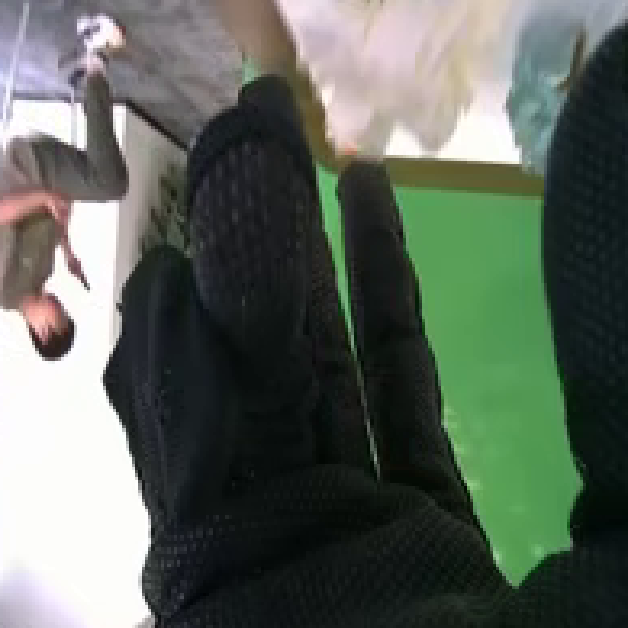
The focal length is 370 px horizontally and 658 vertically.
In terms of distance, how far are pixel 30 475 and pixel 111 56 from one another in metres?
1.853

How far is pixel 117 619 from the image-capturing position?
260.8 centimetres

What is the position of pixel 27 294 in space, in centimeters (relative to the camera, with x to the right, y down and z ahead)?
(-162.1, -6.2, 204.7)

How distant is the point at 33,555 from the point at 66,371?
0.792 metres

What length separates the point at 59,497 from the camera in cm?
260.1

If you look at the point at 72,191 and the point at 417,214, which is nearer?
the point at 417,214

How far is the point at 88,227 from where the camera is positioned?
2591 mm

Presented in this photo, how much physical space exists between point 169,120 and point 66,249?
0.815m

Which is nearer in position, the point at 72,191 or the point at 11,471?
the point at 72,191

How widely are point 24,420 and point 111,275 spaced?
919 mm

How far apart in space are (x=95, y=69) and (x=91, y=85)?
0.183 ft

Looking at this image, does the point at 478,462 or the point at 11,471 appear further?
the point at 11,471

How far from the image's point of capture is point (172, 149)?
9.424ft

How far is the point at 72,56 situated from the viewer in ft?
6.488

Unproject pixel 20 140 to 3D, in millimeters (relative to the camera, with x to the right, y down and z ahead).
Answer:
(-1473, -492, 1814)

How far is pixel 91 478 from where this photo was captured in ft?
8.424

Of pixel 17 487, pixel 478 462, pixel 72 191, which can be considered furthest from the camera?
pixel 17 487

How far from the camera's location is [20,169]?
1822 millimetres

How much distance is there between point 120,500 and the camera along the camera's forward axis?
259.4 centimetres

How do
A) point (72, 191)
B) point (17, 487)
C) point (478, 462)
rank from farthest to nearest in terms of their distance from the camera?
point (17, 487), point (72, 191), point (478, 462)

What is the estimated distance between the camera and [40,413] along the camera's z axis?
2.638 m

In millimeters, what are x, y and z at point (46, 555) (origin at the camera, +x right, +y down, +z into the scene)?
(-1923, 978, 2614)

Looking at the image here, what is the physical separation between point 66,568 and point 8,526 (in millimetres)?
520
